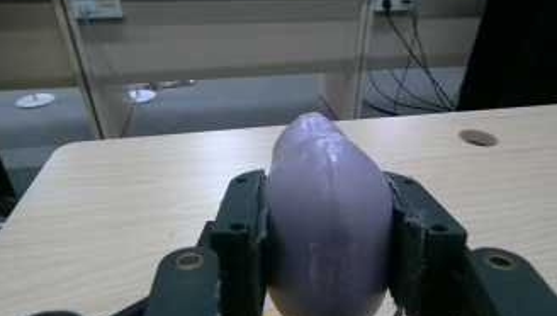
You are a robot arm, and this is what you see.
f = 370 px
(1) What's the distance to the purple eggplant located at (328, 230) from the camera position?
Solution: Roughly 0.076 m.
(2) What is the true 3D distance from pixel (308, 289) to the purple eggplant located at (328, 230)?
Solution: Roughly 0.014 m.
(3) Camera-to-pixel (403, 194) range?
Solution: Roughly 0.090 m.
